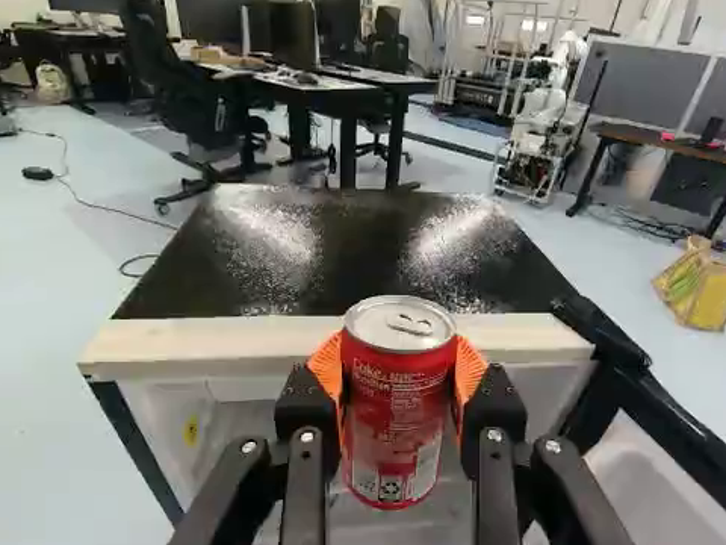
camera depth of the fridge near 353,250:
0.47 m.
further back: the red can near 398,420 or the point at 230,80:
The point at 230,80.
distance from the fridge near 353,250 to the red can near 398,420:
0.31 m.
the point at 549,358 depth from viewpoint:
0.32 m.
the point at 269,177 depth from viewpoint:
3.02 m.
depth at the point at 120,376:
0.30 m.
